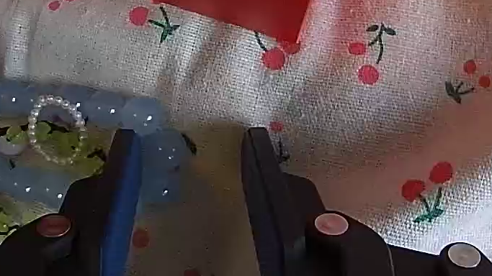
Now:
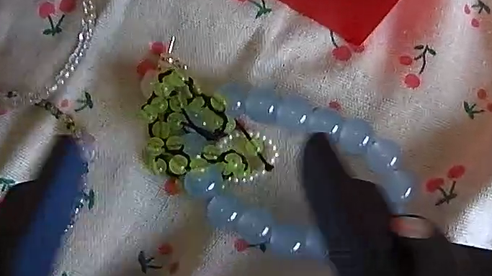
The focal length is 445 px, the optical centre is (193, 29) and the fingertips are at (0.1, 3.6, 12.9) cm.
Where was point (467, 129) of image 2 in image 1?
[451, 117]
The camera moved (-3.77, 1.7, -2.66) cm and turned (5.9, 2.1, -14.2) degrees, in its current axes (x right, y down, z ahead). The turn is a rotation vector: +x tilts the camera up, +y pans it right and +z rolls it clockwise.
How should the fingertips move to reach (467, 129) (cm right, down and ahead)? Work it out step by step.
In image 1: (451, 117)
Lens distortion: large, but it has little effect on this depth
Corrected for the turn = (451, 117) rotated by (-5.9, -2.1, 14.2) degrees = (403, 223)
Shift in y = 223 − 129 = 94 px
Pixels from centre = 223 − 29 = 194 px
Depth = (focal length × move down − pixels from centre × move ahead) / shift = (445 × 1.7 − 194 × (-2.66)) / 94 = (756.5 − (-516.04)) / 94 = 1272.54 / 94 = 13.5 cm
Right of the camera ≈ 9.8 cm
Down from the camera ≈ 3.6 cm
From the fingertips = (right, down, depth) − fingertips = (9.8, 3.6, 13.5) − (0.1, 3.6, 12.9) = (9.7, 0.0, 0.6) cm
Between the fingers? no
